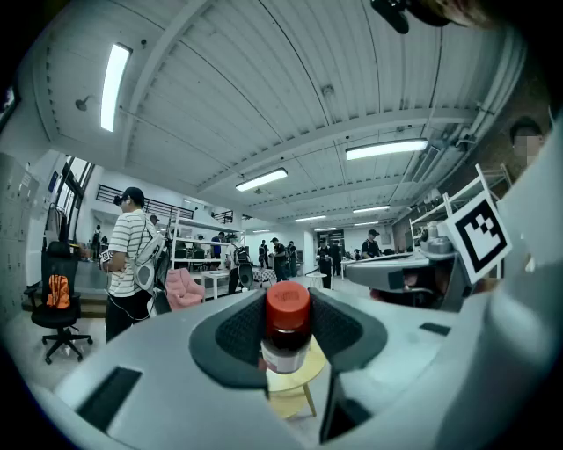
- Say which is more distant from the camera: pixel (244,178) or pixel (249,134).
- Pixel (244,178).
- So which is further, pixel (251,114) or pixel (244,170)?
- Pixel (244,170).
- how far pixel (249,134) from pixel (251,114)
- Around 34 cm.
